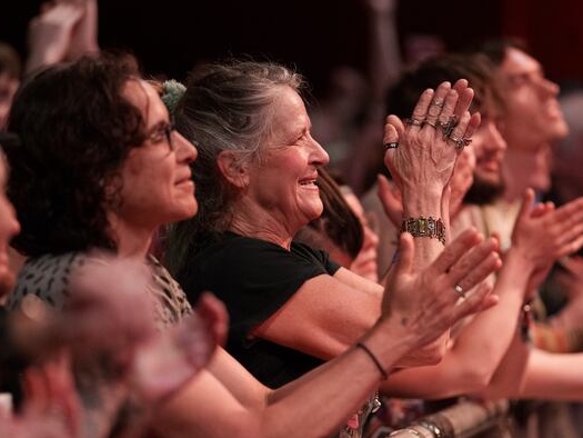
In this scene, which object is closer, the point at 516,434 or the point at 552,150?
the point at 516,434

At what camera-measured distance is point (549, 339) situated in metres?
7.56

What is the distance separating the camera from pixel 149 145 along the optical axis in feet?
15.3

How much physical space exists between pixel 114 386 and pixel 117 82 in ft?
4.17

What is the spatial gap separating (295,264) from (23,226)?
0.69 meters

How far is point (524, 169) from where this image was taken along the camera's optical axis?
7.84 meters

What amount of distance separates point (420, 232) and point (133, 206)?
83 centimetres

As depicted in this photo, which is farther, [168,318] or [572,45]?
[572,45]

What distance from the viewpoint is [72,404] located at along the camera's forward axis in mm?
3377

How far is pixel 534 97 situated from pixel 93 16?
122 centimetres

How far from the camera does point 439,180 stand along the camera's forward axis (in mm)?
5416

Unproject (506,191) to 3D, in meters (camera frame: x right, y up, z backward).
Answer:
(0.57, 0.07, -7.79)

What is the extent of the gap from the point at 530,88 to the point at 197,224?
2.61m

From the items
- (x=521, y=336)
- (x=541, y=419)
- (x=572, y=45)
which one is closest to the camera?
(x=521, y=336)

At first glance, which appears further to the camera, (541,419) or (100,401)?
(541,419)

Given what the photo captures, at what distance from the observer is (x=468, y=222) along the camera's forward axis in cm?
690

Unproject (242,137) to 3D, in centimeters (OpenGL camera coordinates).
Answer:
(-9, 15, -541)

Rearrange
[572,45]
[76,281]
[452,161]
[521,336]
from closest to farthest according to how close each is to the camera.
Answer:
[76,281]
[452,161]
[521,336]
[572,45]

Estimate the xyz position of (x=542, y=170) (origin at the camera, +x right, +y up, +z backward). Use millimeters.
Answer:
(678, 130, -7891)

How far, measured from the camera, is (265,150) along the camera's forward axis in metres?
5.40

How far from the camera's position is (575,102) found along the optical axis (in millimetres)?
10836

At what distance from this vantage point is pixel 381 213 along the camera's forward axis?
22.9 ft

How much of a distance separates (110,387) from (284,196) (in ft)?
6.52
